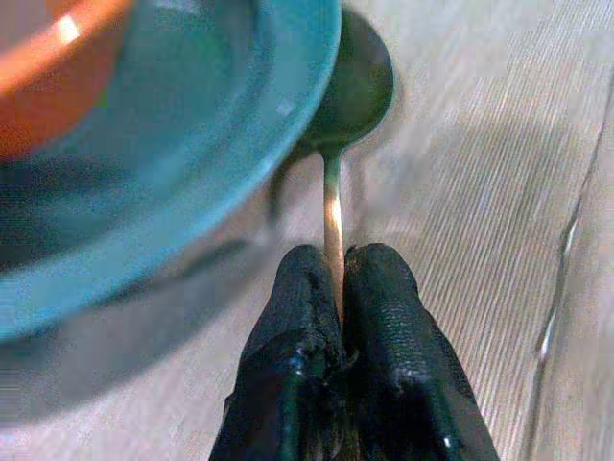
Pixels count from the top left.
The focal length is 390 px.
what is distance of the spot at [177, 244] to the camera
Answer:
8 centimeters
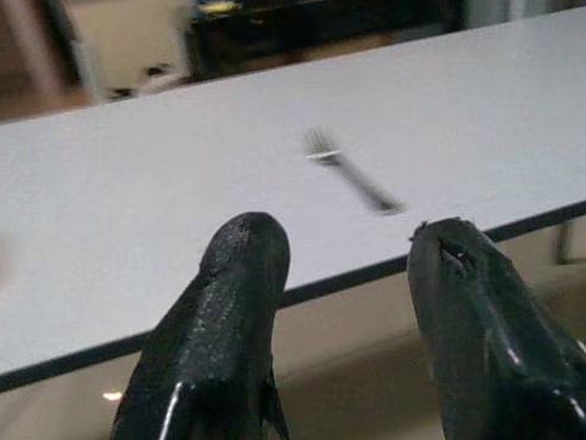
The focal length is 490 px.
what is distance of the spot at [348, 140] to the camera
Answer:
52 centimeters
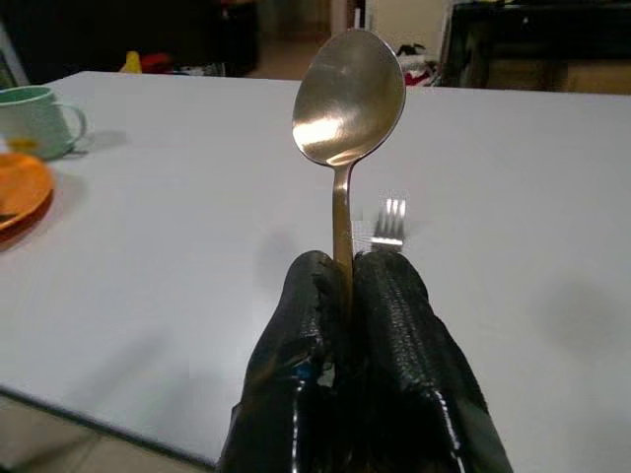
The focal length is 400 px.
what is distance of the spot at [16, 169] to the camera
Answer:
44 centimeters
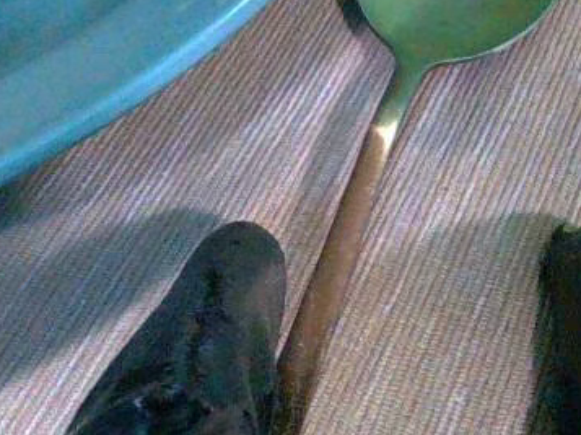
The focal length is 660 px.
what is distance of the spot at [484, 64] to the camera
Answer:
11 centimeters
